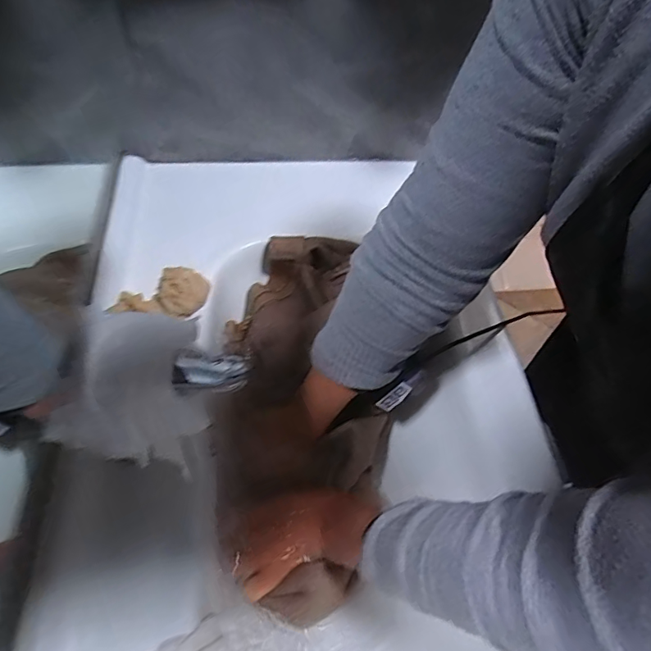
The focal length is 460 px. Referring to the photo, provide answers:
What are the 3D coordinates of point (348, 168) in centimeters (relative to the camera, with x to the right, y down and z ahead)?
(3.5, -23.3, 67.8)

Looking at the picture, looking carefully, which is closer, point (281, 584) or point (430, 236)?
point (430, 236)

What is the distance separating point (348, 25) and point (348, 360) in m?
0.401

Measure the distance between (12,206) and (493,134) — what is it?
606mm

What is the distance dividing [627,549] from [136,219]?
0.628m

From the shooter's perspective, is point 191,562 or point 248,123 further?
point 248,123

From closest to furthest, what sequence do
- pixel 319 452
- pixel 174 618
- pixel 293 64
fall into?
pixel 174 618 < pixel 319 452 < pixel 293 64

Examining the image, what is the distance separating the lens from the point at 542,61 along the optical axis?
0.787 feet

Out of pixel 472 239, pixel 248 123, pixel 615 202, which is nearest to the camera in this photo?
pixel 615 202

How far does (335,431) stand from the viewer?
1.667ft

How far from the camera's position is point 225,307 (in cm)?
61.0

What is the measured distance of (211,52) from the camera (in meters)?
0.524

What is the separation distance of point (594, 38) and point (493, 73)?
2.15 inches

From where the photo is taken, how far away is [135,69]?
531 mm

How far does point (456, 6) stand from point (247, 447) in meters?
0.544

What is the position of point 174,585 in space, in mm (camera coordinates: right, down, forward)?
(-138, 237, 416)

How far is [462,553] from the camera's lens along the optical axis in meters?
0.291

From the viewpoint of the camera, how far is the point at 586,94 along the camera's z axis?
0.235m

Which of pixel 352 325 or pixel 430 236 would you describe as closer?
pixel 430 236

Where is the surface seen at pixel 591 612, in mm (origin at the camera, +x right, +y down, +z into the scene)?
(127, 136, 217)

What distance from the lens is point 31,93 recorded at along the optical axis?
21.80 inches

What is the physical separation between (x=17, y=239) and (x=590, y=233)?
62.0 cm

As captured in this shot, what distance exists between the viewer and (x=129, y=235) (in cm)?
61.9
